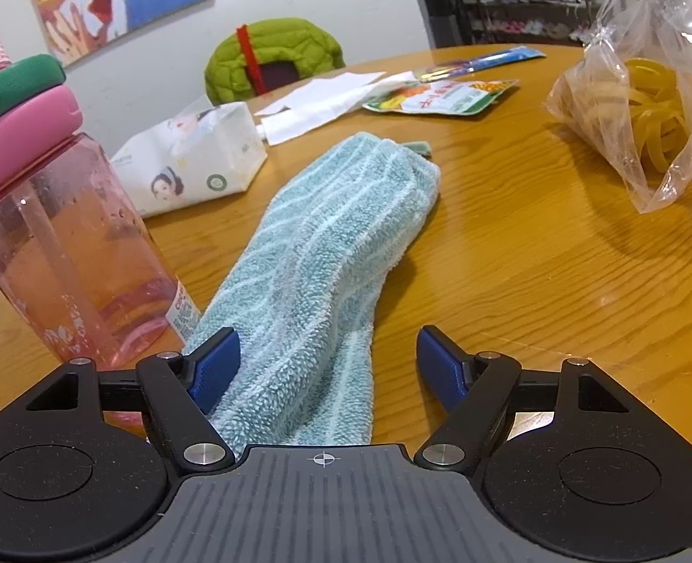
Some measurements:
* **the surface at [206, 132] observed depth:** 326 mm
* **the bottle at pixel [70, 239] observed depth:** 125 mm
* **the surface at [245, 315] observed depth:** 151 mm
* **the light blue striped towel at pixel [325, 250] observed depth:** 151 mm
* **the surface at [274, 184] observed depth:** 355 mm
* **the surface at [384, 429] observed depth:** 147 mm
